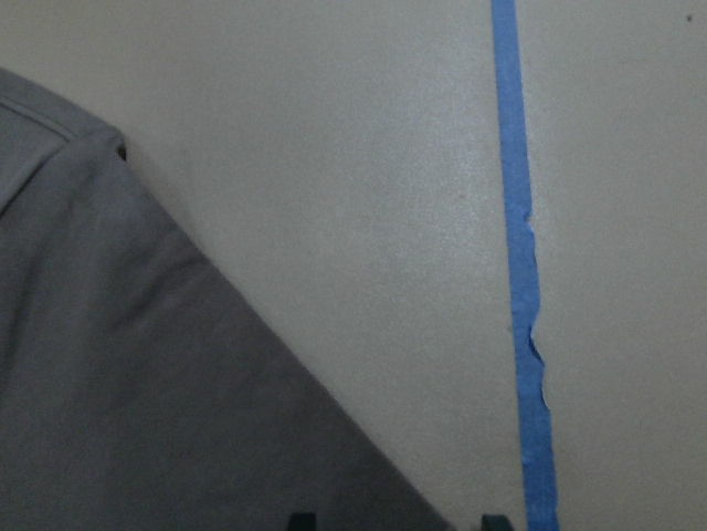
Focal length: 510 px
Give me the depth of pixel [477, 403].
0.167 metres.
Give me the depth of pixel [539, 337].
0.173 metres.
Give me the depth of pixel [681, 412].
0.163 metres.
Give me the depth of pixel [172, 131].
0.207 metres.
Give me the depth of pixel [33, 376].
0.175 metres.
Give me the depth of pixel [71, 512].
0.162 metres.
